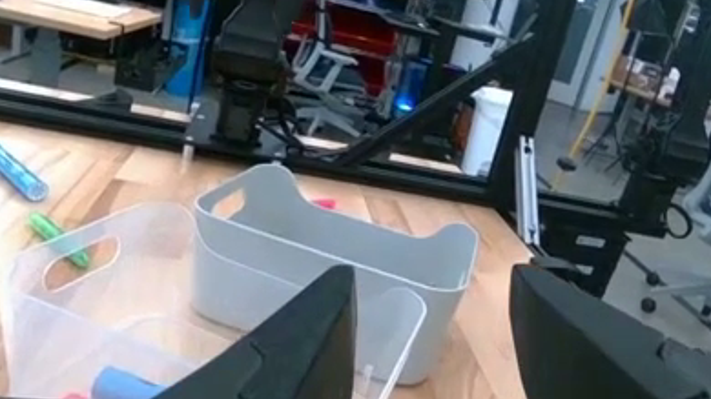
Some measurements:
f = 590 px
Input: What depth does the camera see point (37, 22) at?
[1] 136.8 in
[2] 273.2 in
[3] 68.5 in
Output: 3
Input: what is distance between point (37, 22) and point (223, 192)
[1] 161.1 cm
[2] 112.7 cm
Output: 1
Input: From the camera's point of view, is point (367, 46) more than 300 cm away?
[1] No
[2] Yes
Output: 2
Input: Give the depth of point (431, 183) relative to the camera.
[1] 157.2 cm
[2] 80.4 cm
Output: 2
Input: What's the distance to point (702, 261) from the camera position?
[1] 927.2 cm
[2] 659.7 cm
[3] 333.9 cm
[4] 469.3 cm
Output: 3
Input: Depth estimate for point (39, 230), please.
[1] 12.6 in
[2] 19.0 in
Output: 2
